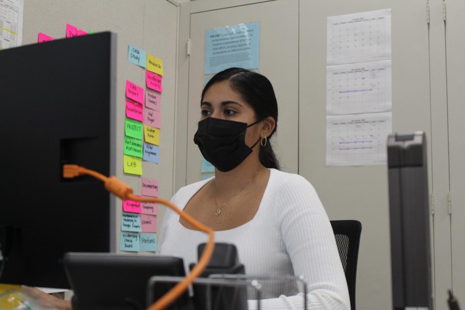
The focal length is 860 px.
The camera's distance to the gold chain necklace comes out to 189 cm.
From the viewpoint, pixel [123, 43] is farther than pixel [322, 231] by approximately 80 cm.
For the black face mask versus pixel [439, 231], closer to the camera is the black face mask.
